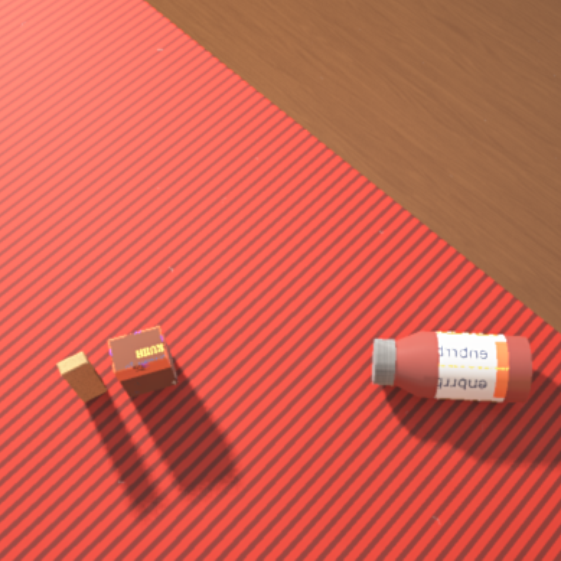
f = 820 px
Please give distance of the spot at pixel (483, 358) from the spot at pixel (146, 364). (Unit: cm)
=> 21
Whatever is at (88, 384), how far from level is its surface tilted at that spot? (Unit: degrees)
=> 90
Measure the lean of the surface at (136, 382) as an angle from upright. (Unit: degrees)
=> 0
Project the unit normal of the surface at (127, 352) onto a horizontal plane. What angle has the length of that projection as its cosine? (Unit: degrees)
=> 90
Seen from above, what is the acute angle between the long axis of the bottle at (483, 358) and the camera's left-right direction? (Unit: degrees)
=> 4
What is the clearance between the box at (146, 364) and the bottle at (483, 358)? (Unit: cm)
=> 13
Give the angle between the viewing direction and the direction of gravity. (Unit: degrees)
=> 25
